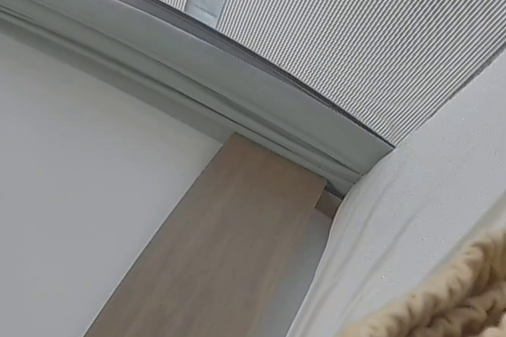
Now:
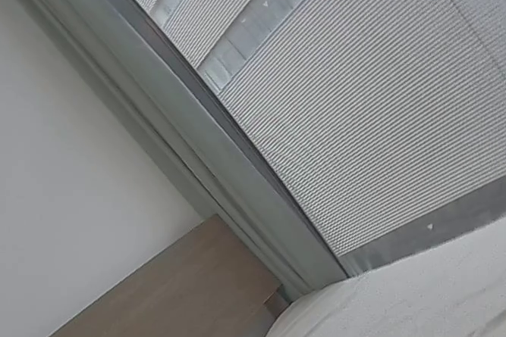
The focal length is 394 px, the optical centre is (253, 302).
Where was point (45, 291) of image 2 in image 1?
[87, 268]
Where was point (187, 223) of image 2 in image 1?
[208, 153]
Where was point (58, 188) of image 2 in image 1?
[66, 166]
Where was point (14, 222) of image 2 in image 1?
[35, 213]
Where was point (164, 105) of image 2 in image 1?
[139, 44]
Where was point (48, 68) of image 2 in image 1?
[18, 62]
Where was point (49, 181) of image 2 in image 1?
[56, 162]
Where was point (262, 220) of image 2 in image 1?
[283, 120]
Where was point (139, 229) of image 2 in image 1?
[162, 176]
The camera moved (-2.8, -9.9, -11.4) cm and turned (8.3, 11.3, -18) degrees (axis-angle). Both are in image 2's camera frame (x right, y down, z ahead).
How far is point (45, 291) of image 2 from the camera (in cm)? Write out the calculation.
Match in image 1: (87, 268)
Lens distortion: too large to triangulate
Estimated depth ≈ 112.2 cm
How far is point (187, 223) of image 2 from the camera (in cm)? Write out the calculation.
Match in image 1: (208, 153)
Lens distortion: too large to triangulate
Estimated depth ≈ 152.8 cm
